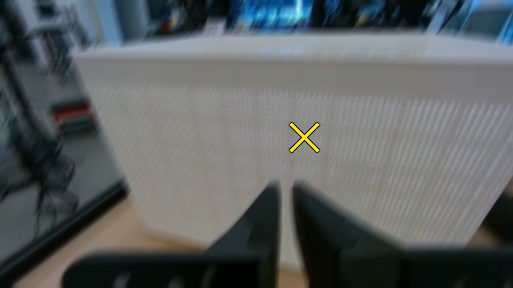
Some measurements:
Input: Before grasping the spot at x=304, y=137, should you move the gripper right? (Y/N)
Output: Y
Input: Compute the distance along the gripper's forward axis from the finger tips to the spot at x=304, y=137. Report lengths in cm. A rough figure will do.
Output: 8 centimeters
